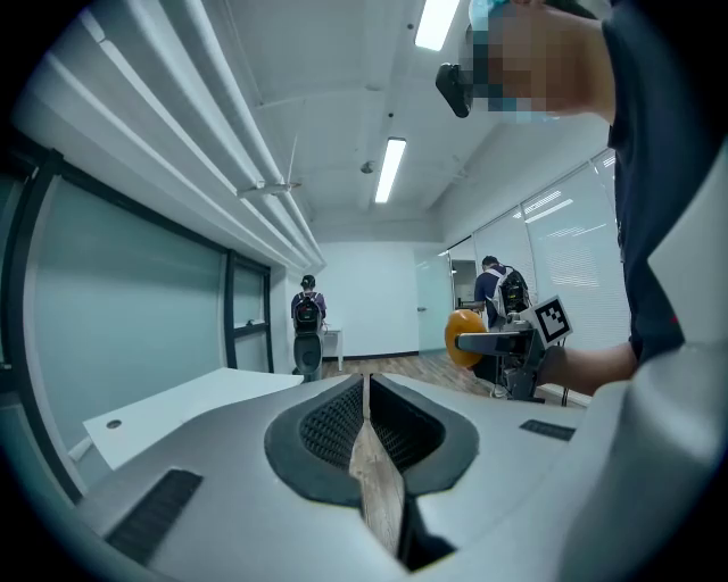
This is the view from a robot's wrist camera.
**Question:** Which of the spot at (415, 204) or the spot at (289, 251) is the shorter distance from the camera?
1. the spot at (415, 204)
2. the spot at (289, 251)
**Answer:** 2

**Question:** I'm trying to figure out if the spot at (358, 150) or the spot at (289, 274) is closer to the camera. Which?
1. the spot at (289, 274)
2. the spot at (358, 150)
**Answer:** 2

**Question:** How far into the scene is the spot at (435, 226), counting from the camera?
1. 1.08m
2. 2.52m
3. 3.85m
4. 1.65m
**Answer:** 3

**Question:** What is the distance between the camera and the spot at (404, 163)?
1. 1.51m
2. 2.42m
**Answer:** 2

**Question:** Find the depth of the spot at (421, 148).
1. 2.10m
2. 0.80m
3. 0.49m
4. 1.29m
**Answer:** 1

